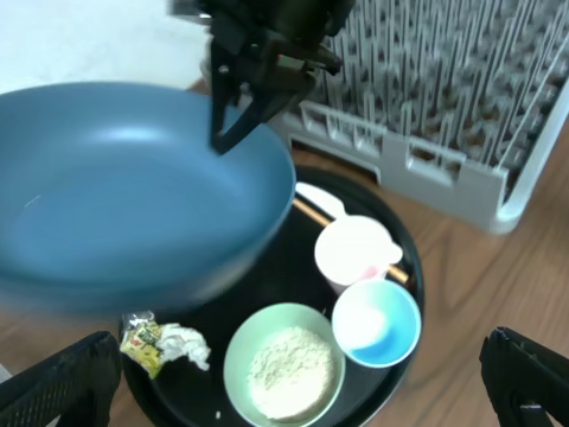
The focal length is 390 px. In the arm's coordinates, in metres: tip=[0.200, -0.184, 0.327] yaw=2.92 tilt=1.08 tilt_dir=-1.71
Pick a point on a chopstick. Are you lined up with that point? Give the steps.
Chopstick: pixel (318, 215)
Where the gripper would land, going straight down: below the picture
Offset right in the picture ≈ -0.026 m
Offset up in the picture ≈ 0.265 m
Picture right, in the arm's axes = (cos(yaw), sin(yaw)) = (cos(2.92), sin(2.92)) = (-0.976, 0.220)
Picture up, in the arm's axes = (-sin(yaw), cos(yaw)) = (-0.220, -0.976)
Move = offset right × picture right + offset up × picture up = -0.026 × (-0.976, 0.220) + 0.265 × (-0.220, -0.976) = (-0.033, -0.264) m
Target = tip + move = (0.200, -0.184) + (-0.033, -0.264) = (0.167, -0.448) m
Distance to move = √((-0.033)² + (-0.264)²) = 0.266 m
Lined up (within 0.02 m)? 0.266 ≥ 0.02, so no
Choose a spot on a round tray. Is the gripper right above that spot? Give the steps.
Round tray: pixel (181, 399)
Where the gripper would land, going straight down: below the picture
Offset right in the picture ≈ -0.176 m
Offset up in the picture ≈ 0.045 m
Picture right, in the arm's axes = (cos(yaw), sin(yaw)) = (cos(2.92), sin(2.92)) = (-0.976, 0.220)
Picture up, in the arm's axes = (-sin(yaw), cos(yaw)) = (-0.220, -0.976)
Move = offset right × picture right + offset up × picture up = -0.176 × (-0.976, 0.220) + 0.045 × (-0.220, -0.976) = (0.162, -0.083) m
Target = tip + move = (0.200, -0.184) + (0.162, -0.083) = (0.362, -0.267) m
Distance to move = √(0.162² + (-0.083)²) = 0.182 m
Lined up (within 0.02 m)? 0.182 ≥ 0.02, so no
